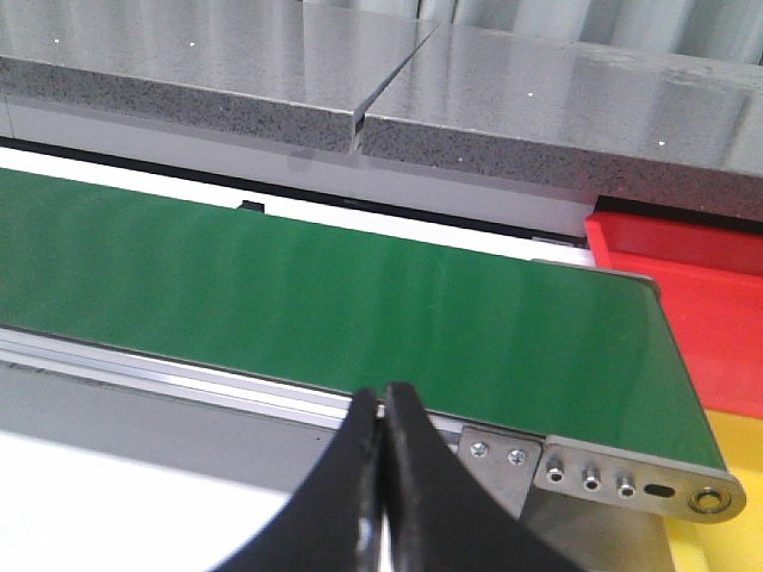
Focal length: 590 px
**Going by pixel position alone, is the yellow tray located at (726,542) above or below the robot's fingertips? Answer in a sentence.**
In the photo, the yellow tray located at (726,542) is below the robot's fingertips.

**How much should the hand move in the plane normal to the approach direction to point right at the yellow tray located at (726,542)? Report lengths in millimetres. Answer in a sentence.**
The sideways and vertical offset from the gripper's axis to the yellow tray located at (726,542) is 167 mm right and 155 mm down.

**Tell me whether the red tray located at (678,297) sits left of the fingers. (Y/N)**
N.

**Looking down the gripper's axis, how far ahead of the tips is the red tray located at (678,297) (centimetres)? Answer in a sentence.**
The axial distance from the jaws to the red tray located at (678,297) is 35.0 cm.

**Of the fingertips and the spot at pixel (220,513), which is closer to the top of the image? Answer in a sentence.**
The fingertips are nearer the top of the image than the spot at pixel (220,513).

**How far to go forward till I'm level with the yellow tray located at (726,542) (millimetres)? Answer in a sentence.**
Measured along the approach axis, the fingertips are short of the yellow tray located at (726,542) by 128 mm.

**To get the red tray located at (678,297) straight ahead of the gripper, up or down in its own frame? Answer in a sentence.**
To aim directly at the red tray located at (678,297), the end effector must shift, in its own frame, down.

